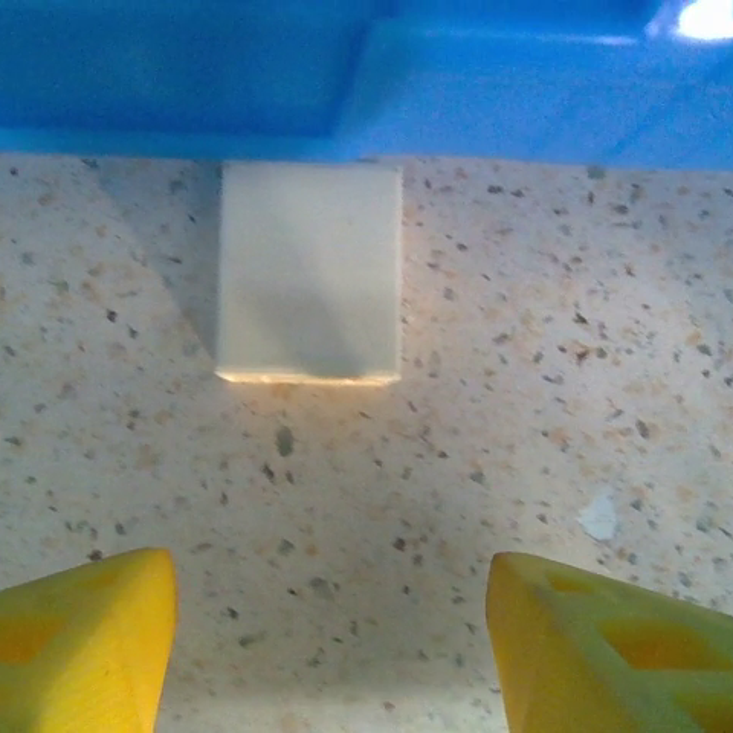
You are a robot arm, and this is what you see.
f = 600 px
To center on the blue tray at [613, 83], the arm must translate right.
Looking down the gripper's axis, the fingertips are behind the blue tray by 14 mm.
For the jaws to point directly at the blue tray, the camera frame direction is up.
